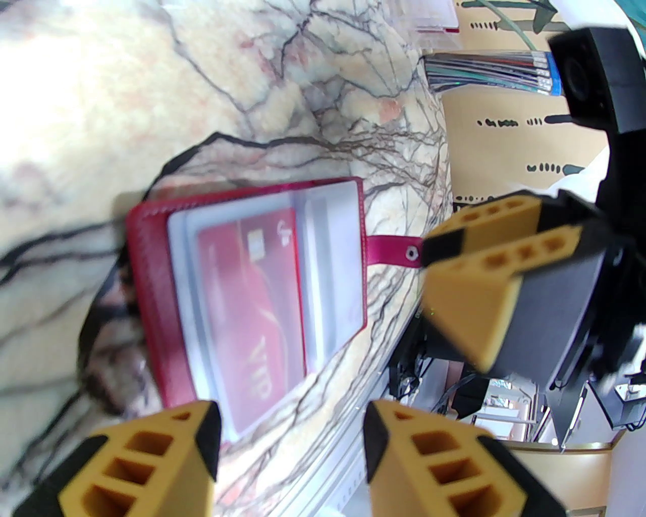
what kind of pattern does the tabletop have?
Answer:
it has a marble-like pattern with dark veins running over a pale cream surface.
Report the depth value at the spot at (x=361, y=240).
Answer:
Around 203 millimeters.
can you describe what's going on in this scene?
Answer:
a red card holder lies open on a marble-patterned surface, with a red card showing in its clear sleeve. yellow and black gripper fingers reach in from the bottom, and another similar gripper is off to the right. there's some clutter in the background, including a pack of thin coloured items.
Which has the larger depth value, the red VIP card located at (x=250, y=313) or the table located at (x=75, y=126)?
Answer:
The red VIP card.
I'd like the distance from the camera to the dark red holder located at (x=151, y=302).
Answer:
Around 94 millimeters.
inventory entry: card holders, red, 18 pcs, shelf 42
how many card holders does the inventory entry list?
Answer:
the entry lists 18 pcs of red card holders.
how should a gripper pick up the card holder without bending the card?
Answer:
grip it gently by the edges
